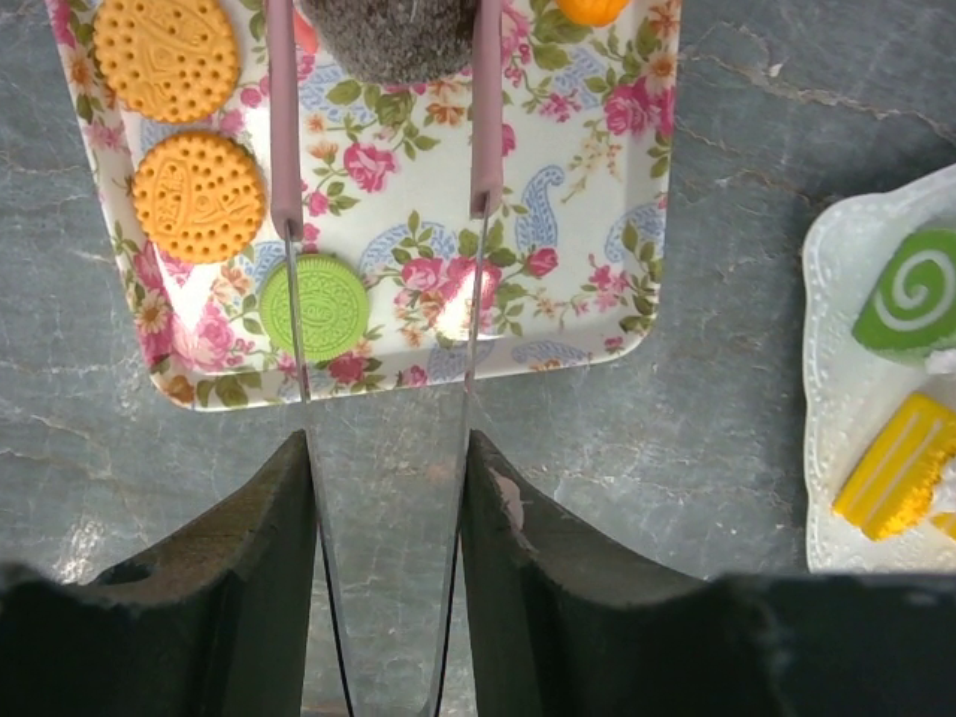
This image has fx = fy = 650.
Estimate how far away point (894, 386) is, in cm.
31.5
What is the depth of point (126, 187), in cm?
23.9
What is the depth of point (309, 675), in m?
0.358
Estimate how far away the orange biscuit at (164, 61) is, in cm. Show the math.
Actual size ≈ 4.7 cm
Edge pixels: (99, 61), (238, 61)
Apparent size = 238 − 99 = 139 px
Distance = focal length × actual size ÷ apparent size = 650 × 4.7 ÷ 139 = 22.0 cm
